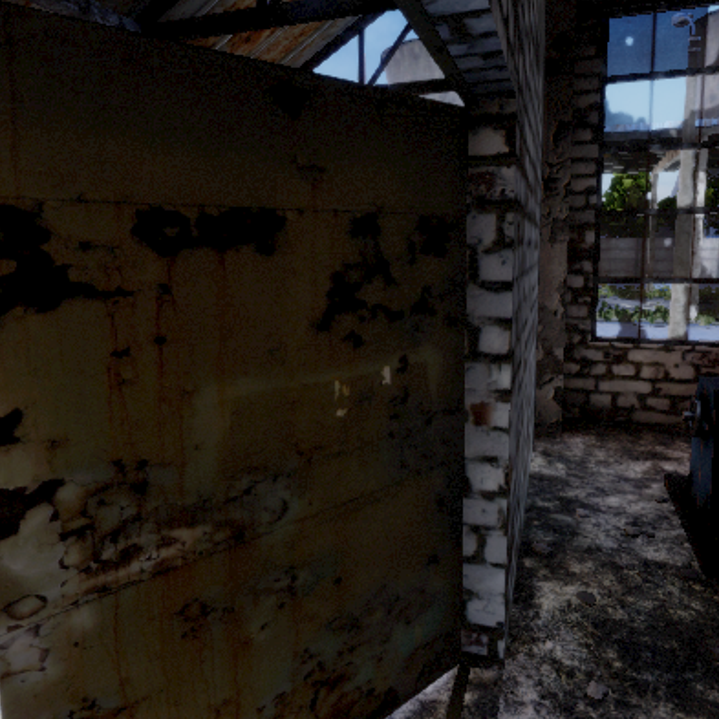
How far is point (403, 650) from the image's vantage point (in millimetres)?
3927

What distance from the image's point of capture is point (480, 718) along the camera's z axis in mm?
3921

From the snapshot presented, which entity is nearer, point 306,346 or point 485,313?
point 306,346

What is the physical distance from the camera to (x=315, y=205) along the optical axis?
9.73 ft

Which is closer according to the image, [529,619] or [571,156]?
[529,619]

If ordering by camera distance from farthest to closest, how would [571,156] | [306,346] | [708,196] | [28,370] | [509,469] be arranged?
[708,196]
[571,156]
[509,469]
[306,346]
[28,370]

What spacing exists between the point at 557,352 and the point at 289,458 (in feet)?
22.6

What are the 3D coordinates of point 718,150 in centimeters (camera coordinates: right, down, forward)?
(1922, -1124, 3079)

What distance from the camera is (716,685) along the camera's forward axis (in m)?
4.27

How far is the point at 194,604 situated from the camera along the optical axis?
2.84 meters

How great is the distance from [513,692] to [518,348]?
2400mm

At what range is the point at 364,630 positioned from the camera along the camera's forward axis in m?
3.66

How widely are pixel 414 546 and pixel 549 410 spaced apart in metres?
6.01

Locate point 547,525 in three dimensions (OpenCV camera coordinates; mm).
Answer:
(2024, 1764, 6435)

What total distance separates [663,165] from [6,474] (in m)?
37.0

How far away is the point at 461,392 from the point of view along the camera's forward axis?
3977 millimetres

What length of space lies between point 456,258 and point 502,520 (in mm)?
1808

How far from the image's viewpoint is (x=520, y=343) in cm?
486

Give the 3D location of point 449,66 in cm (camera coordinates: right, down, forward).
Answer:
(44, -144, 278)

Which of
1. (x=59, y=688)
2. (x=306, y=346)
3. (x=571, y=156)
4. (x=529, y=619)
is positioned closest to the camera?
(x=59, y=688)

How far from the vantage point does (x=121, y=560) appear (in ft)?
8.43

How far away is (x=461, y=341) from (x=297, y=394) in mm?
1347

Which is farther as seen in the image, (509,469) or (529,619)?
(529,619)
